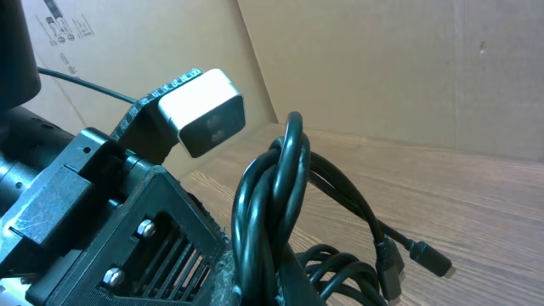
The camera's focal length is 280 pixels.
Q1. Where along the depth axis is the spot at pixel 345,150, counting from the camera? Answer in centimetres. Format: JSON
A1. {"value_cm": 78.6}

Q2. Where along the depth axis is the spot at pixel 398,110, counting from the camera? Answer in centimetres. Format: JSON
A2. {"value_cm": 69.0}

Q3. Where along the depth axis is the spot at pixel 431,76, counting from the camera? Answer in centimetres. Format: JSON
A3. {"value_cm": 59.0}

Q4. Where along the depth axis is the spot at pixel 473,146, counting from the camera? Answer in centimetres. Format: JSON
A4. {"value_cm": 59.3}

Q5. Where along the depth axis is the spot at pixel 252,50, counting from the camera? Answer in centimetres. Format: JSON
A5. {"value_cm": 108.0}

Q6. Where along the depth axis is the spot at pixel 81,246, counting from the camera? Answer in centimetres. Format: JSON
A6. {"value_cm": 10.9}

